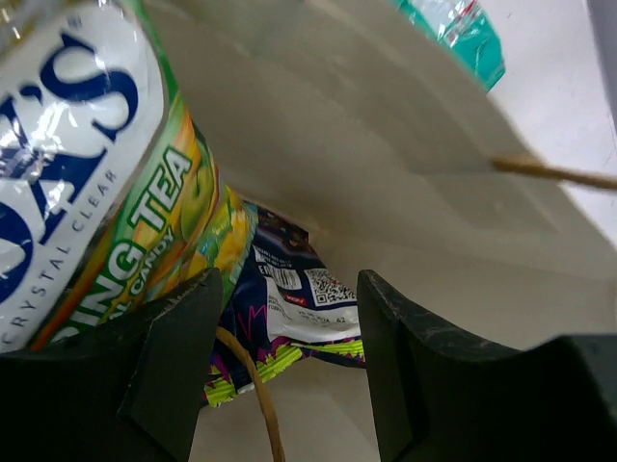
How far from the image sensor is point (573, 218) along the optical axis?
12.2 centimetres

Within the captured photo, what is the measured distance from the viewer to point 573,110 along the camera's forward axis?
1.567 ft

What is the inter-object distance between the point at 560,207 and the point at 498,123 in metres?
0.04

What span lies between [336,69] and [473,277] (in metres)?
0.12

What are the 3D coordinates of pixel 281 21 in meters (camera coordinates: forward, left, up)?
(0.107, 0.006, 0.061)

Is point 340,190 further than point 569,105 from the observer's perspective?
No

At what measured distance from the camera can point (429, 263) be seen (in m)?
0.21

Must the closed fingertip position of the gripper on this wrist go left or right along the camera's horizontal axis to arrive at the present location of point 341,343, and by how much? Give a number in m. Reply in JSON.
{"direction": "right", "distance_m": 0.026}

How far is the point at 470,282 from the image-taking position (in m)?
0.18

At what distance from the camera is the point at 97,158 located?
0.08m

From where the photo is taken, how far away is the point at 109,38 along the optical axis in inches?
3.15

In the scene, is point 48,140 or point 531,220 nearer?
point 48,140

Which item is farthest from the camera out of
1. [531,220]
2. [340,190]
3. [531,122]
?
[531,122]

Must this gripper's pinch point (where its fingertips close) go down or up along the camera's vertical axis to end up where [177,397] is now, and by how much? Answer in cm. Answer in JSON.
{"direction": "down", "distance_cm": 2.7}

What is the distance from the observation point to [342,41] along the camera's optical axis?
10.8cm

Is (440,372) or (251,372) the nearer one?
(440,372)

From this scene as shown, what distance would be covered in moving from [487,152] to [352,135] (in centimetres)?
5.4

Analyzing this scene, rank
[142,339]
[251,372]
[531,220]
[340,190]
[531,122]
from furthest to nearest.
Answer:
[531,122], [340,190], [251,372], [531,220], [142,339]

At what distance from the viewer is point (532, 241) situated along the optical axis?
143mm

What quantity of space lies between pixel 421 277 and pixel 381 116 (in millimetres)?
106

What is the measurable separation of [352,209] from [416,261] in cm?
4.9

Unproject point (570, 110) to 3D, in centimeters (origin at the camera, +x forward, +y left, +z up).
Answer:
(47.6, -34.2, 15.9)

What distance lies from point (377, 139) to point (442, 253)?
84mm

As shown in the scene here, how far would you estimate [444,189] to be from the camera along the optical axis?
153 millimetres

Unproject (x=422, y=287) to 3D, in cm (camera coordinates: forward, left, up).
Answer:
(20.5, -6.6, -2.9)

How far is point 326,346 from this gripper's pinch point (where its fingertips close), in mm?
61

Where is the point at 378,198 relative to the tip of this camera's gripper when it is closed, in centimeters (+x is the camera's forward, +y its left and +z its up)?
(4.7, -4.5, 3.5)
